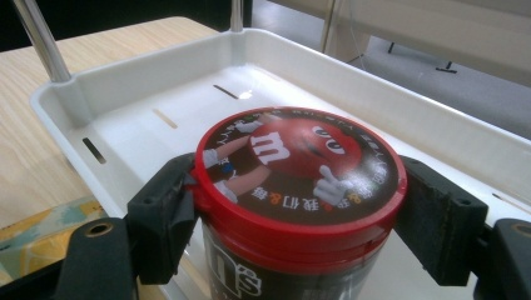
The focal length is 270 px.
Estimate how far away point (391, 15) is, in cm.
126.0
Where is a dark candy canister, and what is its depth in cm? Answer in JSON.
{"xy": [301, 169], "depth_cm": 7.8}
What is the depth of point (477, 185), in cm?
18.1
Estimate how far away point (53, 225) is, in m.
0.156
